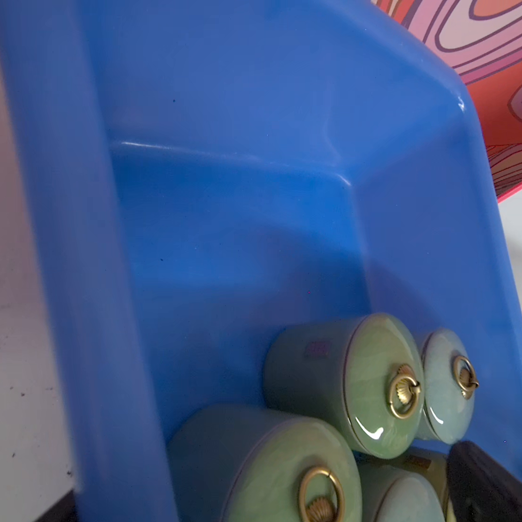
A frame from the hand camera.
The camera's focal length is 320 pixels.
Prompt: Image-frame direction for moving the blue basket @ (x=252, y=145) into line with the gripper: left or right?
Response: right

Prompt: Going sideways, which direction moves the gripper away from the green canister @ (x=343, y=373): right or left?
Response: left

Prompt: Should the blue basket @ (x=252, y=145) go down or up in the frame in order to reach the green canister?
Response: down

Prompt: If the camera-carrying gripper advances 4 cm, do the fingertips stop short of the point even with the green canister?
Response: yes

